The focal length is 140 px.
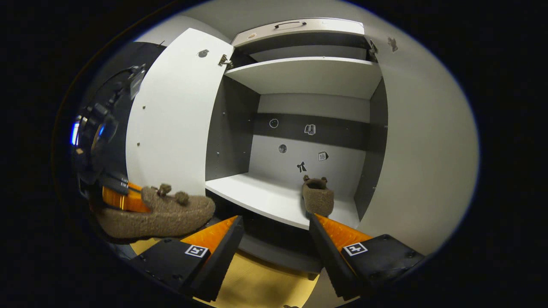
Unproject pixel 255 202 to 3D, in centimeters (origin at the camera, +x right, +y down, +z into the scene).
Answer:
(-5.7, 14.5, 36.7)

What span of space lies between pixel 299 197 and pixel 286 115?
1.252ft

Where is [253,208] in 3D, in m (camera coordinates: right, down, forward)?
(-0.058, 0.152, 0.338)

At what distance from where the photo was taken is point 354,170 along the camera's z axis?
17.69 inches

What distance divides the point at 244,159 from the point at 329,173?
0.379m

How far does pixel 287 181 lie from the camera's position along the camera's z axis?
57.8 cm

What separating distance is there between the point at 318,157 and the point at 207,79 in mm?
517

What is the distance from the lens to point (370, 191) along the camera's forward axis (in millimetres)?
285

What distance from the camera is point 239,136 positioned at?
0.555 m

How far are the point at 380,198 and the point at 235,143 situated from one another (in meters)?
0.527

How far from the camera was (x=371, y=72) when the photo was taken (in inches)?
9.12

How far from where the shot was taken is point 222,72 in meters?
0.373

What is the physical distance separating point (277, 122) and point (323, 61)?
0.361 metres

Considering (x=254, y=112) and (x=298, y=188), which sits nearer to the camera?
(x=298, y=188)

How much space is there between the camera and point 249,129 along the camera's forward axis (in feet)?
1.992

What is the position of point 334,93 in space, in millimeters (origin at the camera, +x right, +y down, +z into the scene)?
(240, -294, 460)

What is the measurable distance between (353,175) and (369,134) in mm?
185

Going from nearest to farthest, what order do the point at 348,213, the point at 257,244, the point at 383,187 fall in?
the point at 383,187 → the point at 348,213 → the point at 257,244

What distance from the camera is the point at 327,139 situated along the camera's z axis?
19.47 inches

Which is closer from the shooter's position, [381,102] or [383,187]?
[383,187]

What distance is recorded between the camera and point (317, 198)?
11.29 inches

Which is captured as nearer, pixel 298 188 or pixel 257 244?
pixel 257 244

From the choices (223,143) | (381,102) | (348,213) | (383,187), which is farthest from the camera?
(223,143)
